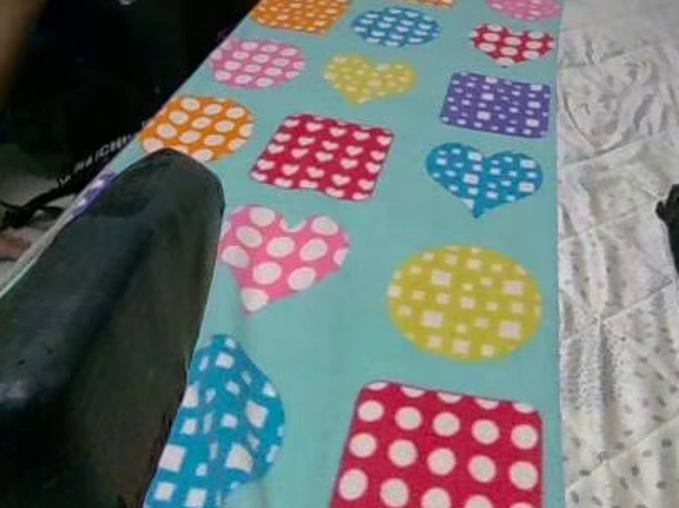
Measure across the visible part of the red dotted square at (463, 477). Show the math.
True size ≈ 14.1 cm
Edge pixels: (336, 477), (541, 477)
Size in pixels = 541 − 336 = 205 px
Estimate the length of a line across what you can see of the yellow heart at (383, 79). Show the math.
True size ≈ 12.0 cm
Edge pixels: (326, 79), (415, 79)
Size in pixels = 415 − 326 = 89 px
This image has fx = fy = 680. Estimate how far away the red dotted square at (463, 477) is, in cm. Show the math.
Depth = focal length × true size / size in pixels = 680 × 14.1 / 205 = 46.8 cm
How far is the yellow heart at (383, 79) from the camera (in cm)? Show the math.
Depth = focal length × true size / size in pixels = 680 × 12.0 / 89 = 91.7 cm
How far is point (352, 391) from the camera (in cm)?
51.9
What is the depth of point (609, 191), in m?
0.750
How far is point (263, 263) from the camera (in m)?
0.627
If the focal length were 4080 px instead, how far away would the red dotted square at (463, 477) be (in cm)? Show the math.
Depth = focal length × true size / size in pixels = 4080 × 14.1 / 205 = 280.6 cm
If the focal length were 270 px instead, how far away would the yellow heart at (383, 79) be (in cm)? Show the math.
Depth = focal length × true size / size in pixels = 270 × 12.0 / 89 = 36.4 cm
